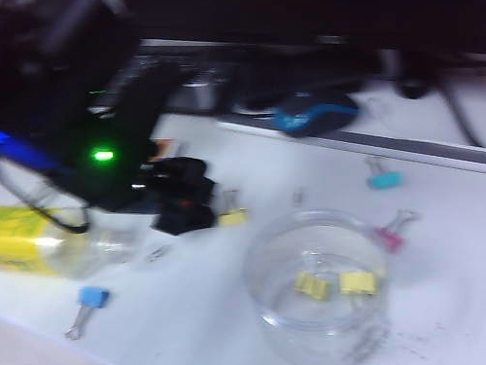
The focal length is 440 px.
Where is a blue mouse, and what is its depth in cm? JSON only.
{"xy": [305, 114], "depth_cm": 45.6}
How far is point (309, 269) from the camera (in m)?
0.366
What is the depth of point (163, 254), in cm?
42.5
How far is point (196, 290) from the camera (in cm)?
38.9
